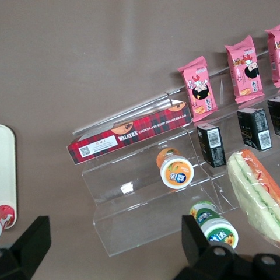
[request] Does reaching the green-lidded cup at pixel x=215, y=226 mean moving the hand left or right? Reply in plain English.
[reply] Relative to the end effector, the green-lidded cup at pixel x=215, y=226 falls on the right.
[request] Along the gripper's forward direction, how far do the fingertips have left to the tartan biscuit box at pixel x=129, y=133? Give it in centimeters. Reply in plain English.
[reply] The along-axis distance from the fingertips to the tartan biscuit box at pixel x=129, y=133 works out to 27 cm.
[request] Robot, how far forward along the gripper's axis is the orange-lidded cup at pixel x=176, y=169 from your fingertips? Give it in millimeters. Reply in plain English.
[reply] Measured along the approach axis, the fingertips are short of the orange-lidded cup at pixel x=176, y=169 by 216 mm.
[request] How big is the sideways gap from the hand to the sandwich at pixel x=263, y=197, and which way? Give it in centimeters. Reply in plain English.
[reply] Compared with the fingertips, the sandwich at pixel x=263, y=197 sits off to the side by 21 cm right.
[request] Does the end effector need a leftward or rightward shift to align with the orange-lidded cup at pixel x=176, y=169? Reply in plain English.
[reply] The side of the gripper that the orange-lidded cup at pixel x=176, y=169 is on is the right.
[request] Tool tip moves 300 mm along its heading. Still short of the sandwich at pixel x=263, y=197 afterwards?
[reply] No
